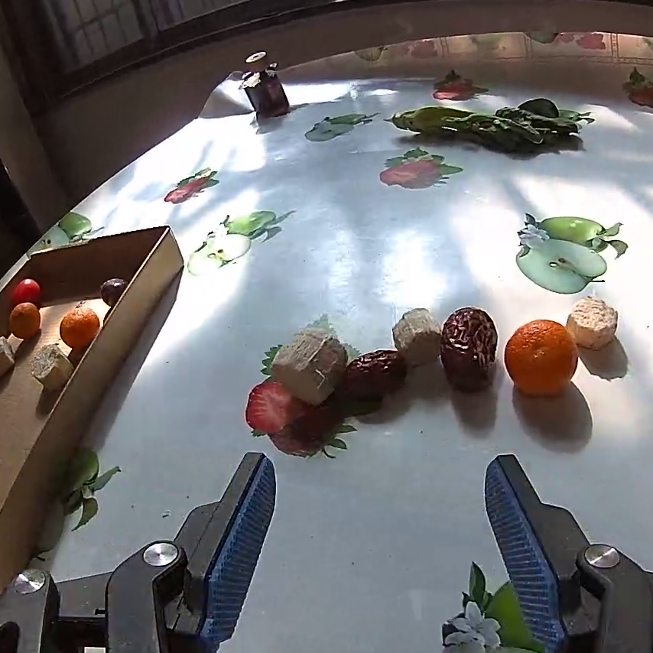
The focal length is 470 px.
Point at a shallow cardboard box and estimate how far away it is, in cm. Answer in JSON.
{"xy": [0, 435], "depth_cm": 26.1}
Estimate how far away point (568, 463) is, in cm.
19.1
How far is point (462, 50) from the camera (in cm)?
57.8
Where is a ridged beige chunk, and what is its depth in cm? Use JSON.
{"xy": [310, 366], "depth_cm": 22.5}
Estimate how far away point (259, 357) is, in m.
0.274
